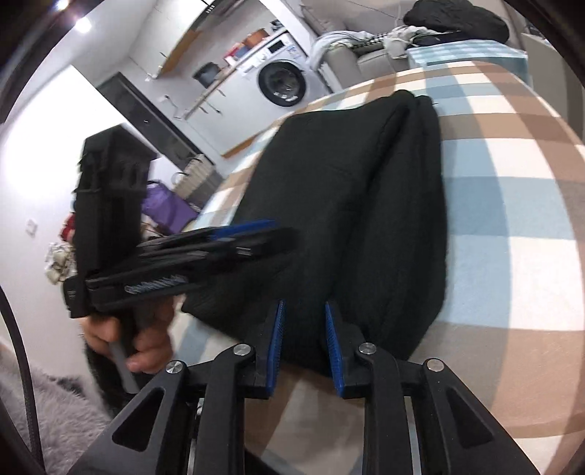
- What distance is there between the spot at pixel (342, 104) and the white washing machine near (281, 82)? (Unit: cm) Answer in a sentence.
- Measured in 3D, the distance from the spot at pixel (342, 104) to the white washing machine near (281, 82) is 196.0 cm.
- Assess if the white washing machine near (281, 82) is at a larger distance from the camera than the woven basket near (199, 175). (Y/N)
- Y
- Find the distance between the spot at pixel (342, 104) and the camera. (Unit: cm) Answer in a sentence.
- From the lens, the spot at pixel (342, 104) is about 42.0 cm away.
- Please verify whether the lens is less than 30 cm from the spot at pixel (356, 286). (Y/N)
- Y
